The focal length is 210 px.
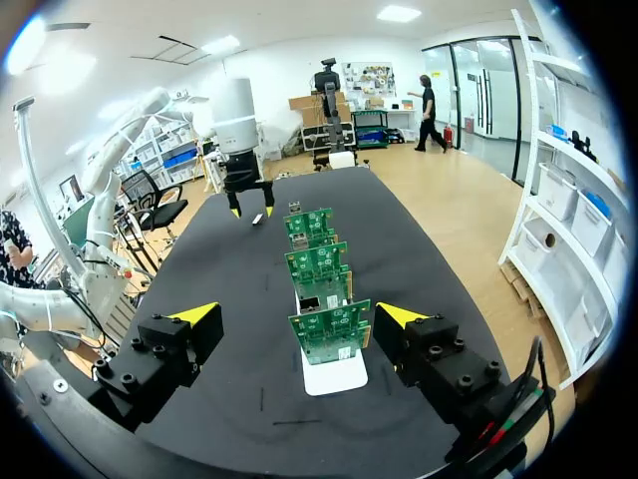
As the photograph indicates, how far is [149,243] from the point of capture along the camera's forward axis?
81.04 inches

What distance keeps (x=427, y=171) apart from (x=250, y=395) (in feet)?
9.875

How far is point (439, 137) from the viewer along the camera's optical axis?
2938mm

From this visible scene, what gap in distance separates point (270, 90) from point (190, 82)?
1.780 metres

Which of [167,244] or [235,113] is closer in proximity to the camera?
[235,113]

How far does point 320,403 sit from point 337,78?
8.732 ft

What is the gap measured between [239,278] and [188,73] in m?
4.814

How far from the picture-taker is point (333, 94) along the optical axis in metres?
2.041

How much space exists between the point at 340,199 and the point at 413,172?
2.397 meters

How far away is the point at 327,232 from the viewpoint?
0.967 ft

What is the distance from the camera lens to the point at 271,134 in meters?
3.773

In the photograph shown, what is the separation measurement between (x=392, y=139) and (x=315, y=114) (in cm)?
162.6

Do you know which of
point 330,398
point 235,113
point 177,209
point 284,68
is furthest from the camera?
point 284,68

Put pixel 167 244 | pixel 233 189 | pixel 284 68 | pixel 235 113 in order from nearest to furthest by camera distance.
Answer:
pixel 235 113 < pixel 233 189 < pixel 167 244 < pixel 284 68

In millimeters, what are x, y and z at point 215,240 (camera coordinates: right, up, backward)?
(-252, -20, -549)

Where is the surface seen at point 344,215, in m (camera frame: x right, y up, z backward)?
(0.097, 0.048, -0.535)

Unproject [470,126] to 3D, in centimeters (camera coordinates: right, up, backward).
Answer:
(315.1, 207.5, -274.9)

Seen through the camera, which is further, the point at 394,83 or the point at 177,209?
the point at 394,83

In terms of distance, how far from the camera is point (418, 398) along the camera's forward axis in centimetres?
17.0

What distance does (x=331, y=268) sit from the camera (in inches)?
9.15

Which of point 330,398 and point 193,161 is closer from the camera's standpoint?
point 330,398

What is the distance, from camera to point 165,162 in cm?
370.8

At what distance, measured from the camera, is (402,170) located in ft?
8.435
